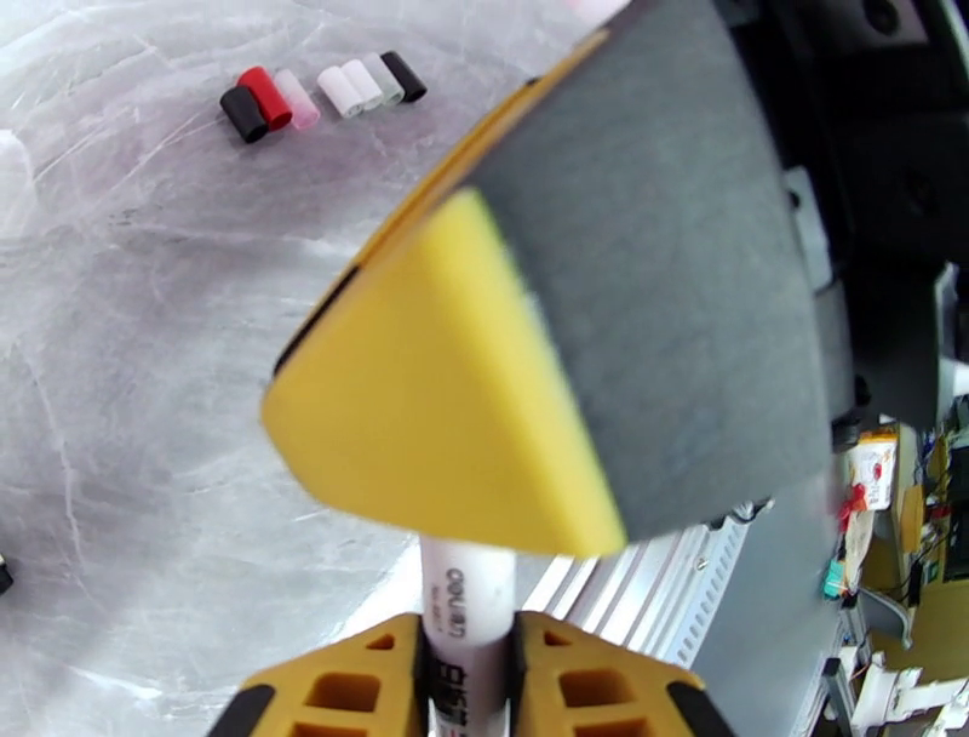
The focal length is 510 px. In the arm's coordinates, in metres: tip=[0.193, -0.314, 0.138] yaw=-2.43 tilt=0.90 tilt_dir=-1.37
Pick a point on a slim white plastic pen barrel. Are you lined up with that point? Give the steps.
Slim white plastic pen barrel: at (466, 624)
Going straight down, the gripper lands at: (313, 568)
Error right in the image: about -0.012 m (measured in the arm's xy plane; from this camera angle, the point appears right of the landing spot)
Error up in the image: about 0.005 m (measured in the arm's xy plane; from this camera angle, the point appears below the landing spot)
Image right, in the arm's axes = (cos(yaw), sin(yaw)) = (cos(-2.43), sin(-2.43)) = (-0.757, -0.653)
Image up, in the arm's axes = (-sin(yaw), cos(yaw)) = (0.653, -0.757)
Move = error right * image right + error up * image up = -0.012 * (-0.757, -0.653) + 0.005 * (0.653, -0.757) = (0.012, 0.004) m
Target = tip + move = (0.193, -0.314) + (0.012, 0.004) = (0.205, -0.310) m
Distance to move = sqrt(0.012^2 + 0.004^2) = 0.013 m
Lined up (within 0.02 m)? 0.013 < 0.02, so yes
